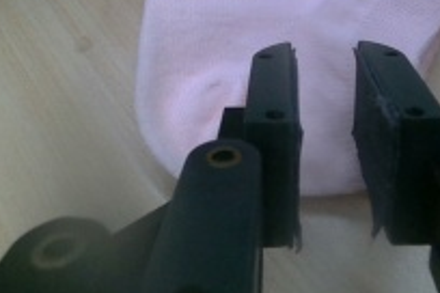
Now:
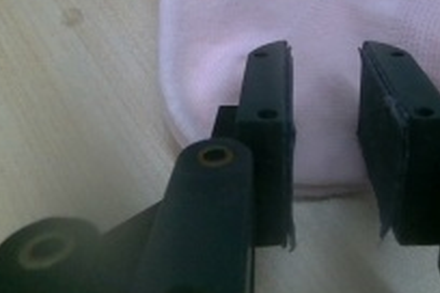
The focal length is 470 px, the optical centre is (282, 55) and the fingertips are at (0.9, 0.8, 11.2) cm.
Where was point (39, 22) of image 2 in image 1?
[56, 51]
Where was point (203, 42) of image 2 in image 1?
[178, 73]
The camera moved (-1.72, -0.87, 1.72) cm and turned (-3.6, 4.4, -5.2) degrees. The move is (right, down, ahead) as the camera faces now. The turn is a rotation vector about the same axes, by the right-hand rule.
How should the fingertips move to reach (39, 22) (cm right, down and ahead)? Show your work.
In image 1: (56, 51)
Lens distortion: small
Corrected for the turn = (56, 51) rotated by (3.6, -4.4, 5.2) degrees = (12, -2)
Parallax in x = 12 − 39 = -27 px
Pixels from centre = 12 − 282 = -270 px
Depth = (focal length × move right − pixels from centre × move ahead) ÷ parallax = (470 × (-1.72) − (-270) × 1.72) ÷ (-27) = (-808.4 − (-464.4)) ÷ (-27) = -344 ÷ (-27) = 12.7 cm
Right of the camera = (x − centre x) × depth ÷ focal length = (39 − 282) × 12.7 ÷ 470 = -6.6 cm
Down from the camera = (y − centre y) × depth ÷ focal length = (22 − 55) × 12.7 ÷ 470 = -0.9 cm
Offset = (right, down, depth) − fingertips = (-6.6, -0.9, 12.7) − (0.9, 0.8, 11.2) = (-7.5, -1.7, 1.5) cm
Between the fingers? no
